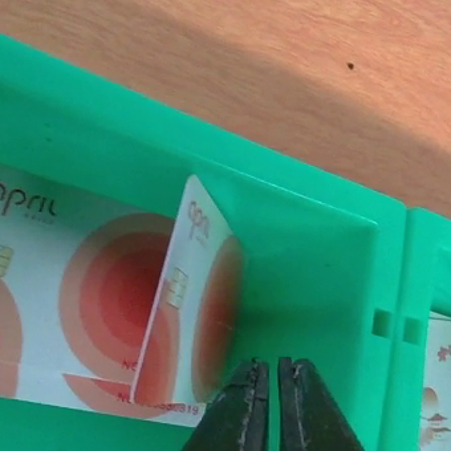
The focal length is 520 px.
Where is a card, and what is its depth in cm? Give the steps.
Pixel: (194, 308)
Opposite edges: (171, 402), (220, 212)
Span in pixels = sqrt((220 - 171)**2 + (402 - 212)**2) = 196 px
True span ~ 5.4 cm
Depth = focal length * true span / span in pixels = 520 * 5.4 / 196 = 14.3 cm
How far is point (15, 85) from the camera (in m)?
0.10
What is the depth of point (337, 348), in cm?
14.0
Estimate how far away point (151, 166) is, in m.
0.13
